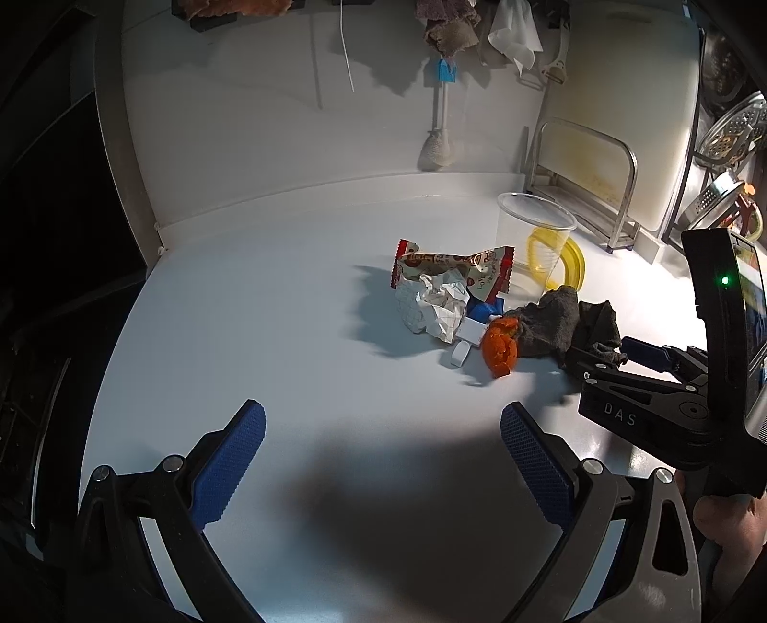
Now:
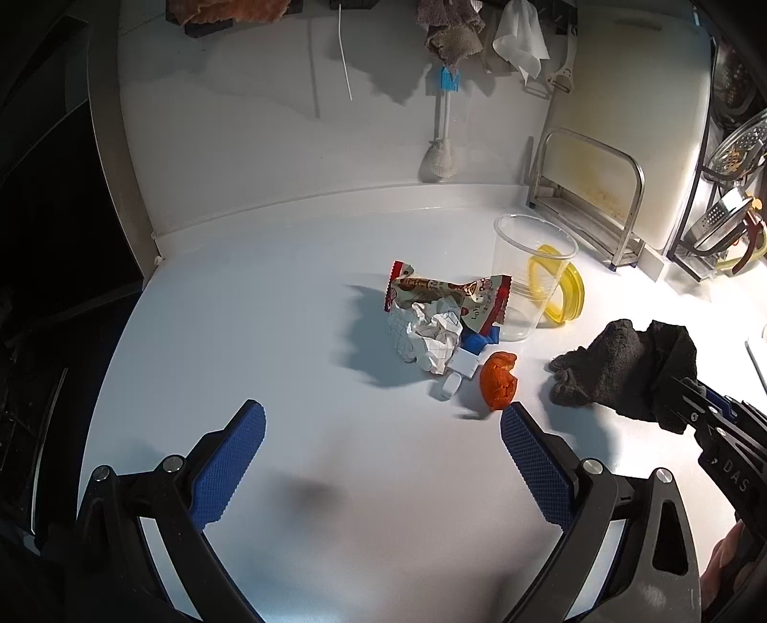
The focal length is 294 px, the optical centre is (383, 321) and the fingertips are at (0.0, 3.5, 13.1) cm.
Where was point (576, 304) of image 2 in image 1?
[578, 276]
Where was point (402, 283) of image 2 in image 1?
[408, 260]
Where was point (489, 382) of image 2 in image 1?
[489, 350]
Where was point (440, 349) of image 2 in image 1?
[448, 317]
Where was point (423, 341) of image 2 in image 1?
[432, 309]
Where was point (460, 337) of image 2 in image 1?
[467, 307]
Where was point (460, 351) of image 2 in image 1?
[468, 320]
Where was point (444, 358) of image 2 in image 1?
[453, 326]
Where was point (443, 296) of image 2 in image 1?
[449, 269]
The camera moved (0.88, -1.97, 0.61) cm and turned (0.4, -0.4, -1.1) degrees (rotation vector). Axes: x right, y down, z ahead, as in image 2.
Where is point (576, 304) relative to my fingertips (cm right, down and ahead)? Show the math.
Same point in image 1: (578, 276)
Lens distortion: too large to triangulate
Depth by eye ≈ 21.9 cm
Right of the camera ≈ 17.1 cm
Down from the camera ≈ -1.5 cm
Offset = (right, down, depth) - fingertips = (17.1, -1.5, 21.9) - (0.0, 3.5, 13.1) = (17.1, -5.0, 8.8) cm
Between the fingers? no
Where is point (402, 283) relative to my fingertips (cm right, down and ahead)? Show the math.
Same point in image 1: (408, 260)
Lens distortion: too large to triangulate
Depth by eye ≈ 23.9 cm
Right of the camera = (x - centre x) * depth / focal length = (402 - 383) * 23.9 / 294 = 1.5 cm
Down from the camera = (y - centre y) * depth / focal length = (283 - 321) * 23.9 / 294 = -3.1 cm
Offset = (right, down, depth) - fingertips = (1.5, -3.1, 23.9) - (0.0, 3.5, 13.1) = (1.5, -6.6, 10.8) cm
Between the fingers? no
